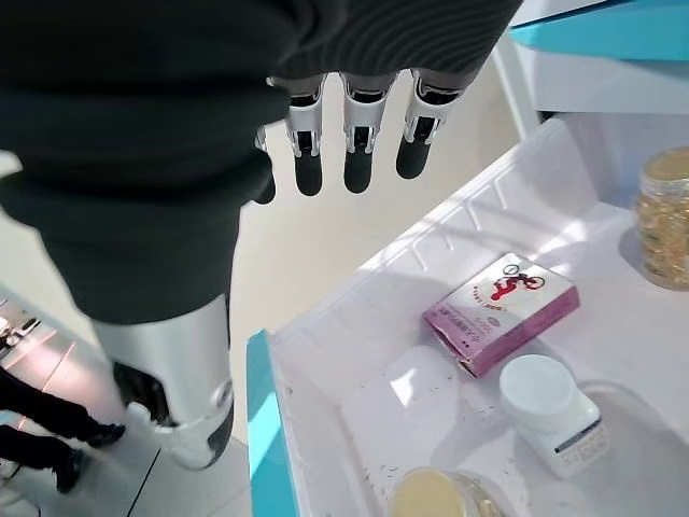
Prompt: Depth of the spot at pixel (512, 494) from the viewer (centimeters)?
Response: 20.6 cm

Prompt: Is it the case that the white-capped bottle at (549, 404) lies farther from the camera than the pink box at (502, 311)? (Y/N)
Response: N

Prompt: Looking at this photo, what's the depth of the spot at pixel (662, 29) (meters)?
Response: 0.189 m

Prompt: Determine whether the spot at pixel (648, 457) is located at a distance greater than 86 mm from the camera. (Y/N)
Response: Y

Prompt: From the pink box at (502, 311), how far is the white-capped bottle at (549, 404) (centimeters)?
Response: 11.5 cm

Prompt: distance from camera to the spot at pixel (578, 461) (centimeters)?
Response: 19.1 cm

